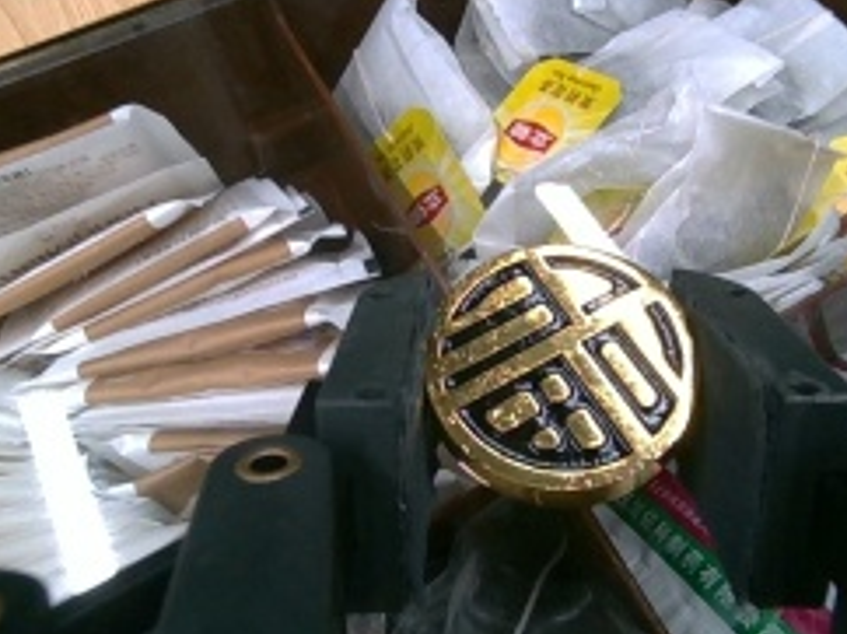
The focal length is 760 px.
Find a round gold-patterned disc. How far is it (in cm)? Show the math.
Position in the image: (575, 425)
Opposite edges: (432, 364), (690, 387)
Apparent span = sqrt((690 - 432)**2 + (387 - 364)**2) = 259 px
Physical span ~ 2.8 cm
Distance = focal length * physical span / apparent span = 760 * 2.8 / 259 = 8.2 cm
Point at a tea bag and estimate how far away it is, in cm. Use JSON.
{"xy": [530, 22], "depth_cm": 18.1}
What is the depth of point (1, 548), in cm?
11.4
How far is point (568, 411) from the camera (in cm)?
8.1
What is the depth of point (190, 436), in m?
0.121
